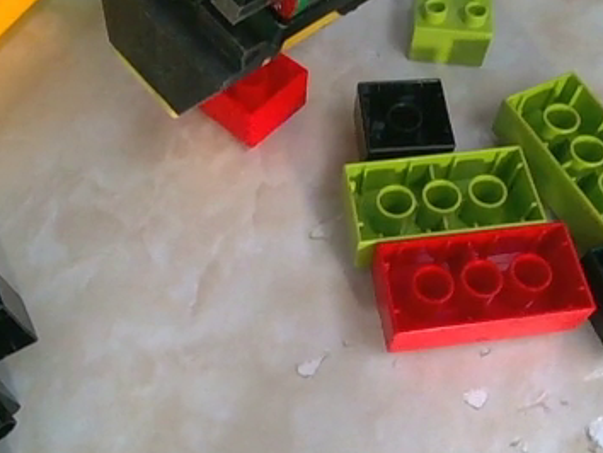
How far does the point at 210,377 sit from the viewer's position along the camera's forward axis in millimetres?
222

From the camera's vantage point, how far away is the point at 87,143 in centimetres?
26.7

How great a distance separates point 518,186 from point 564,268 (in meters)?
0.034

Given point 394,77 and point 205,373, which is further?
point 394,77

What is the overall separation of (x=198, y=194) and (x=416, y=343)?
99mm

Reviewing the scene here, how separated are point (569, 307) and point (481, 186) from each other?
51 millimetres

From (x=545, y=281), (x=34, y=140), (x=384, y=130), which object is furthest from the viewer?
(x=34, y=140)

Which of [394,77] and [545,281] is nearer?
[545,281]

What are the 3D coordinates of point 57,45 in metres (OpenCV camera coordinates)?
(-0.108, -0.080, 0.292)

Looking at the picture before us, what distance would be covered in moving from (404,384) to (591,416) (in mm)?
60

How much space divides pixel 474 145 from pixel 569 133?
3.7cm

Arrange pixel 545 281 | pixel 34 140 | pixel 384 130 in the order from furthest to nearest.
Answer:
pixel 34 140 → pixel 384 130 → pixel 545 281

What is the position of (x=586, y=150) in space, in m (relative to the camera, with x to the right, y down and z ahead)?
(0.103, -0.027, 0.243)

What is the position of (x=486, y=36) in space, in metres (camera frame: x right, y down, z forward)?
(0.074, -0.077, 0.271)

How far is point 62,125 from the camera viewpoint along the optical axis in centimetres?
27.1

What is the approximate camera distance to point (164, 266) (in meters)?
0.241

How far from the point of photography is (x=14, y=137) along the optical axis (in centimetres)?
26.8

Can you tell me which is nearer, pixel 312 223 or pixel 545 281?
pixel 545 281

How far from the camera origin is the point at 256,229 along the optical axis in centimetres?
24.9

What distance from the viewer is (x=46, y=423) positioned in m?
0.214

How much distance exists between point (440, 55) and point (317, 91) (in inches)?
2.12

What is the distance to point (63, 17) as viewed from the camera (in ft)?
0.986

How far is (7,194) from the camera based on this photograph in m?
0.255
